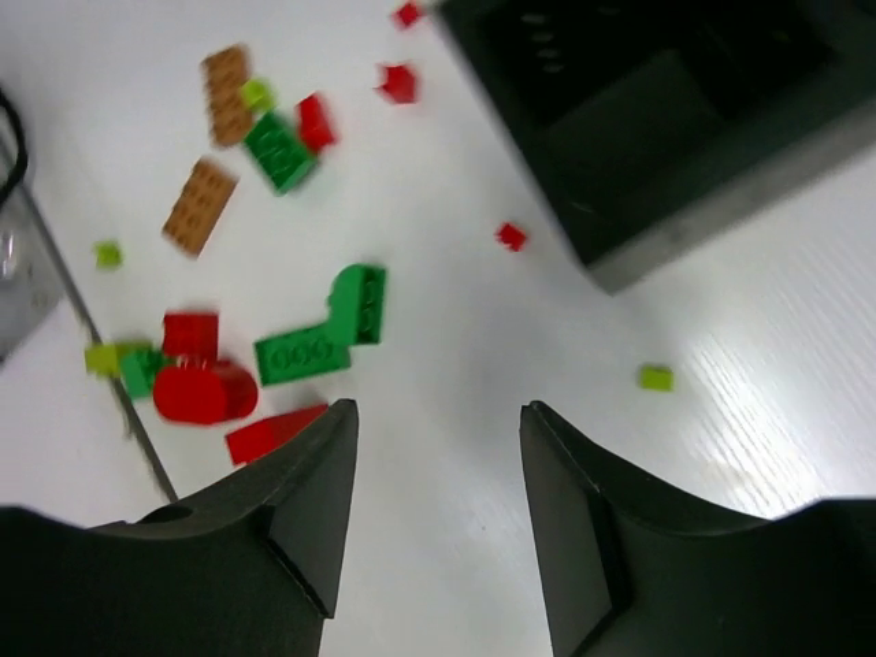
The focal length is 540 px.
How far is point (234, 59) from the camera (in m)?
0.36
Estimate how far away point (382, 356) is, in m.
0.34
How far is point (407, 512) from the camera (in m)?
0.33
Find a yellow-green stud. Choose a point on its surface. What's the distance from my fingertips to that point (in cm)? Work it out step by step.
Where the fingertips would meet: pixel (437, 413), depth ~ 14.9 cm
Yellow-green stud: pixel (656, 377), depth ~ 27.5 cm
Ahead = object depth - fingertip depth = 27.5 - 14.9 = 12.6 cm
Right of the fingertips ~ 10.9 cm
Down from the fingertips ~ 0.0 cm
Straight-line distance = sqrt(ahead**2 + right**2 + down**2) = sqrt(12.6**2 + 10.9**2 + 0.0**2) = 16.7 cm
